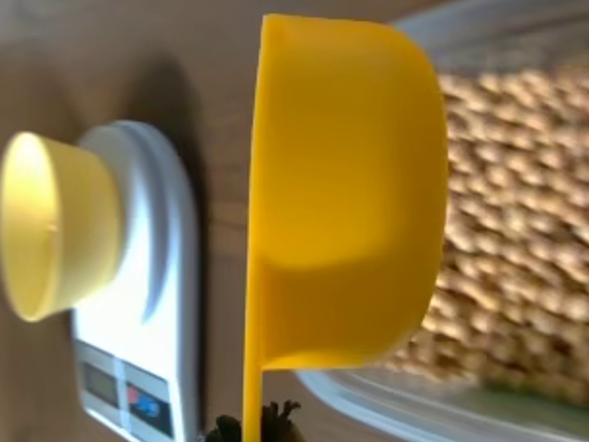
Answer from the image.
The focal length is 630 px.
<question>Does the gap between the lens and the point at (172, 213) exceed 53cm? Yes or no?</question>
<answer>no</answer>
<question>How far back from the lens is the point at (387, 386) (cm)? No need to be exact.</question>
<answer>20cm.</answer>
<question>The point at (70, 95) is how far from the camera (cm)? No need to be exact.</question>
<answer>Estimated at 54cm.</answer>
